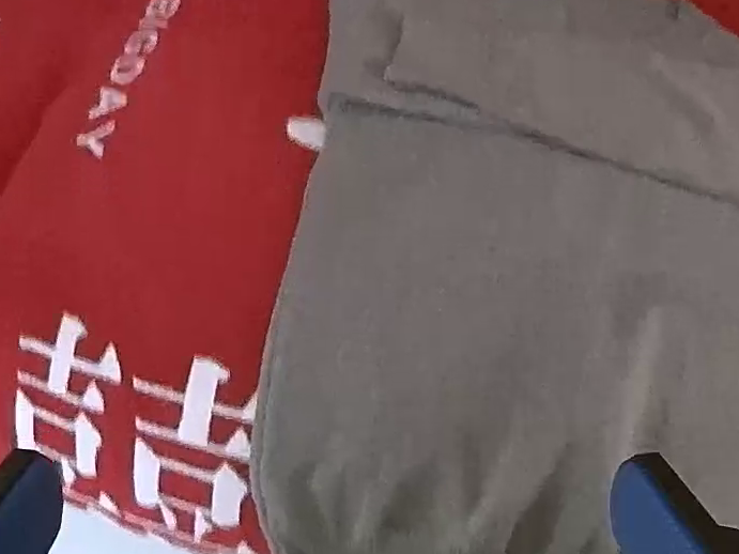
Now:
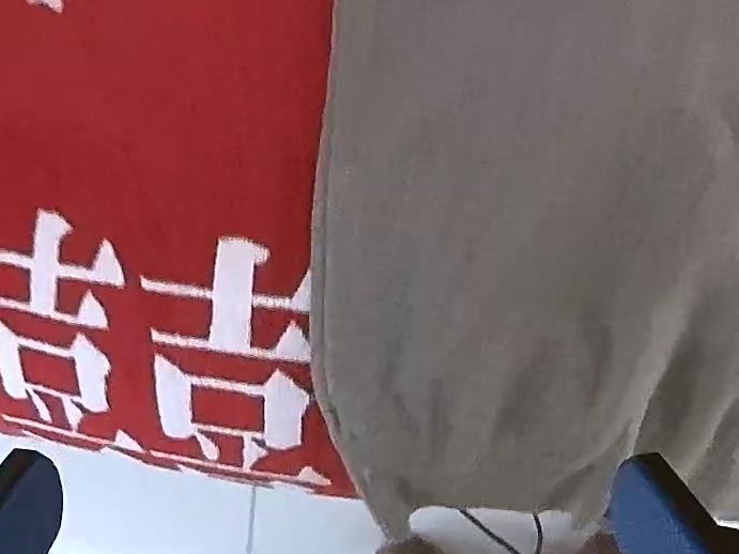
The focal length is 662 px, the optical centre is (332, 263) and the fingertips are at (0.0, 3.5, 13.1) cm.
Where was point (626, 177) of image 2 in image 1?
[524, 344]
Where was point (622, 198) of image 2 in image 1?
[515, 363]
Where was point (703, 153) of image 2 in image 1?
[591, 330]
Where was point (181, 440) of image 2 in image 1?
[148, 508]
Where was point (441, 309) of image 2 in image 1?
[354, 434]
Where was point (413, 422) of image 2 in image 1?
[322, 518]
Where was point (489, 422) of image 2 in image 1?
[382, 526]
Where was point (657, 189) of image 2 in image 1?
[550, 357]
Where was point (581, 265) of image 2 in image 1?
[471, 414]
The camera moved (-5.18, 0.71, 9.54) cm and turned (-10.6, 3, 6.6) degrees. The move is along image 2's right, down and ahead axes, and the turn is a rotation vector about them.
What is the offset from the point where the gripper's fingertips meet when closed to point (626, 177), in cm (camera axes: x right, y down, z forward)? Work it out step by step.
In image 1: (524, 344)
Lens distortion: too large to triangulate
Estimated depth ≈ 30.0 cm
Right of the camera ≈ 14.4 cm
Down from the camera ≈ -4.3 cm
From the fingertips = (right, down, depth) − fingertips = (14.4, -4.3, 30.0) − (0.0, 3.5, 13.1) = (14.4, -7.8, 16.9) cm
Between the fingers? no
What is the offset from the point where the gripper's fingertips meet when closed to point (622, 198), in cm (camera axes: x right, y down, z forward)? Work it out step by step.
In image 1: (515, 363)
Lens distortion: too large to triangulate
Estimated depth ≈ 29.9 cm
Right of the camera ≈ 14.1 cm
Down from the camera ≈ -3.2 cm
From the fingertips = (right, down, depth) − fingertips = (14.1, -3.2, 29.9) − (0.0, 3.5, 13.1) = (14.1, -6.7, 16.8) cm
Between the fingers? no
